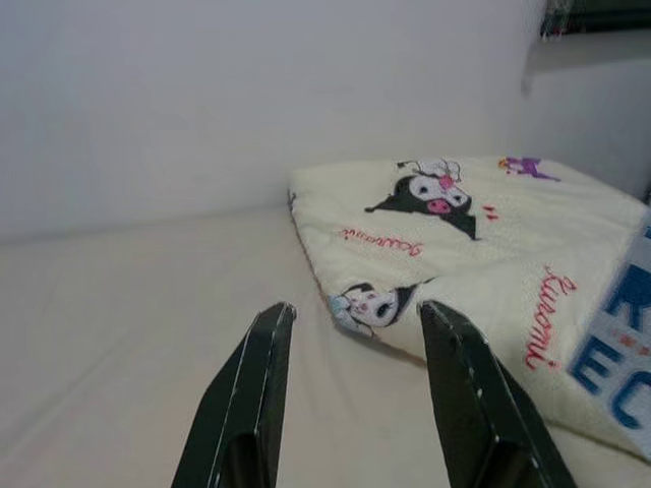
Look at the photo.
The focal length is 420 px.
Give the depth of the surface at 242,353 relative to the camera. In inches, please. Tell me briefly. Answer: The camera is separated from the surface at 242,353 by 3.3 in.
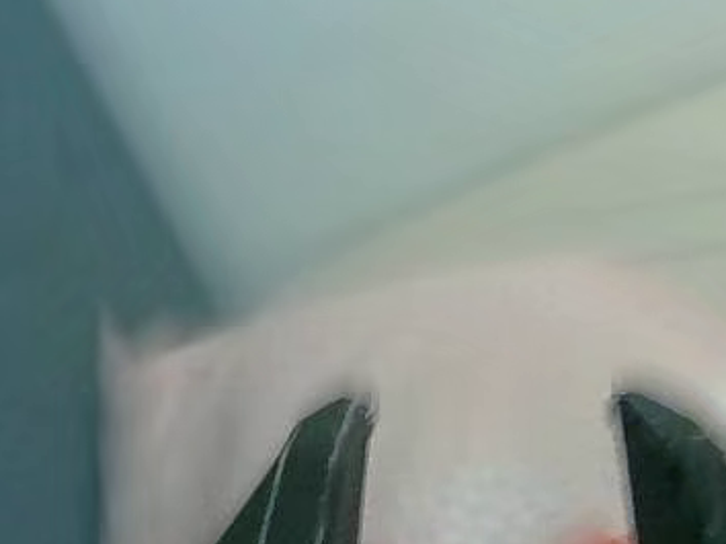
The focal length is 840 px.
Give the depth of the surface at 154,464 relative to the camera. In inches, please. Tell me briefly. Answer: The camera is separated from the surface at 154,464 by 16.9 in.
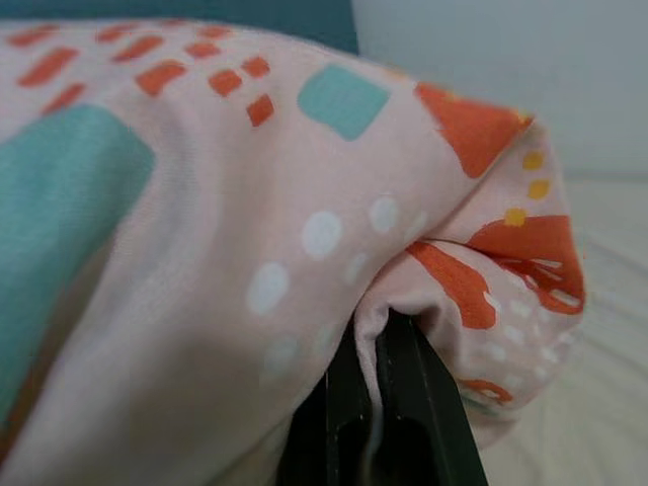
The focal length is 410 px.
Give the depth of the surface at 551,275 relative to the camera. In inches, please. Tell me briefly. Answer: The camera is separated from the surface at 551,275 by 4.2 in.
